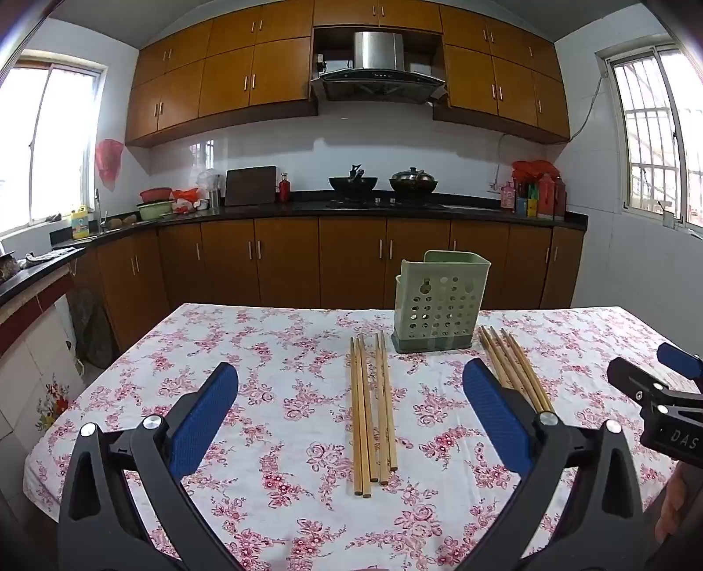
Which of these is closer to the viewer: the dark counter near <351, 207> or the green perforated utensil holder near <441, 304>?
the green perforated utensil holder
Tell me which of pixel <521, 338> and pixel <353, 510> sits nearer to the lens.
pixel <353, 510>
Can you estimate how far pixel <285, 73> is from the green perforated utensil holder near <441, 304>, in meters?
1.79 meters
